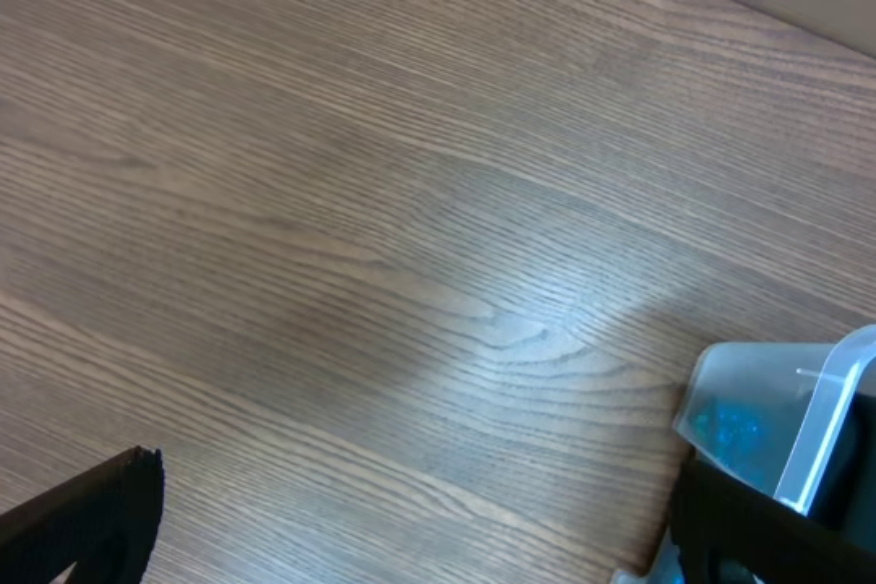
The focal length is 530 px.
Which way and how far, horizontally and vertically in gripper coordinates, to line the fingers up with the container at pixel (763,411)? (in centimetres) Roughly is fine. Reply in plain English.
It's 19 cm to the right and 11 cm down.
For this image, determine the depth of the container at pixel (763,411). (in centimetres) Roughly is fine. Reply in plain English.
The container sits about 29 cm away.
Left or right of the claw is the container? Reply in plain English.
Easy: right.
